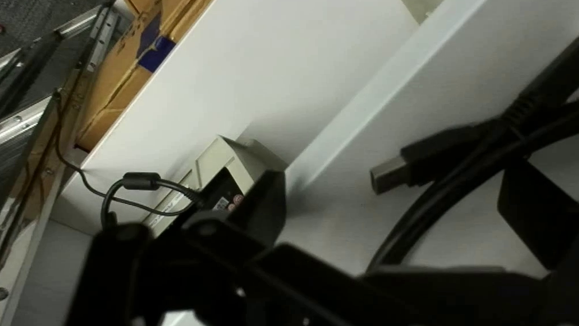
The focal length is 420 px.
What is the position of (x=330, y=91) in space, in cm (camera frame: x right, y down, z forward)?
(4.9, -8.5, 49.6)

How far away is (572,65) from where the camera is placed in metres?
0.137

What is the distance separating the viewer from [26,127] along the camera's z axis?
0.648 meters

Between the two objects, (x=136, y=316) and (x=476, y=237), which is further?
(x=476, y=237)

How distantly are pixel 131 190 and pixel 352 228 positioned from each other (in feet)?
1.077

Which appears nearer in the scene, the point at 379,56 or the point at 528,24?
the point at 528,24

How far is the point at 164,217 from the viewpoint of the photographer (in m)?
0.432

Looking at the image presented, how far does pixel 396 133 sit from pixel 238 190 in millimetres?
272

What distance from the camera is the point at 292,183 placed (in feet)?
0.519

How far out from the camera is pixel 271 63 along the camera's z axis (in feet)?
1.525

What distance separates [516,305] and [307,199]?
3.27 inches

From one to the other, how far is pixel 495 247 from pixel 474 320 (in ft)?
0.400

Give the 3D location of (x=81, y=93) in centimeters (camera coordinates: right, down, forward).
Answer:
(-32.6, -11.0, 67.9)

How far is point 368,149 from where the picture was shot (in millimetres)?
151

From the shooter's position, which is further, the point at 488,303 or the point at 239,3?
the point at 239,3

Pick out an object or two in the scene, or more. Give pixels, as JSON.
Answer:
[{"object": "cable", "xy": [509, 134]}]

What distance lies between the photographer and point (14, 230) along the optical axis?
0.392 m

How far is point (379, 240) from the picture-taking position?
17.4 centimetres
